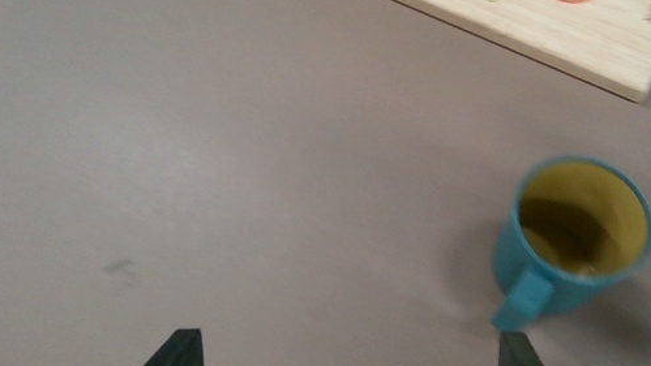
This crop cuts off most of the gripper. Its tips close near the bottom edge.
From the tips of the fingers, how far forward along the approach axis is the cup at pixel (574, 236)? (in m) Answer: ~0.221 m
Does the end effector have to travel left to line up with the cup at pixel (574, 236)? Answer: nope
